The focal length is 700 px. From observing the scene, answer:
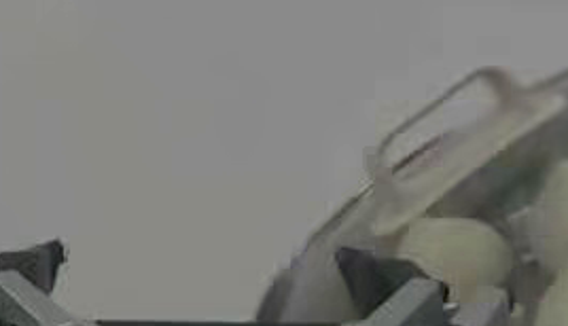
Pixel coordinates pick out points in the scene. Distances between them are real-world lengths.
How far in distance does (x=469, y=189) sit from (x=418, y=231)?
0.158 feet

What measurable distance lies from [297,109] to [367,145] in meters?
0.08

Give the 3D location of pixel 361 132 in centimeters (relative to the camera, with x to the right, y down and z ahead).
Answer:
(7.3, -3.2, 71.1)

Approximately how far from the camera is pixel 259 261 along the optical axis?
712 millimetres

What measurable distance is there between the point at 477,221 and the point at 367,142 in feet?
0.79

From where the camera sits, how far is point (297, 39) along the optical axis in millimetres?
692

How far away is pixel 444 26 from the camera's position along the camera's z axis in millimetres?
709

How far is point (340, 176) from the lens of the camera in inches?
28.09

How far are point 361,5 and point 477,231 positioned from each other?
30.3 cm

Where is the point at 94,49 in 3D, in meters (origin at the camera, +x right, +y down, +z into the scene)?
(-0.187, -0.111, 0.662)

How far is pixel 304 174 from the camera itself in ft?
2.32

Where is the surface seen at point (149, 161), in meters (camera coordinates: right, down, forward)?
(-0.134, -0.001, 0.683)

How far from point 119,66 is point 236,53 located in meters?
0.12

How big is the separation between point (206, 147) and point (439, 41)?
25.3 centimetres

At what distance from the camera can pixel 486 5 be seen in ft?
2.33

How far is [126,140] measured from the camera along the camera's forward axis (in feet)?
2.22

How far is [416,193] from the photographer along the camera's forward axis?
0.48 meters

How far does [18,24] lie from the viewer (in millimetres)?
647
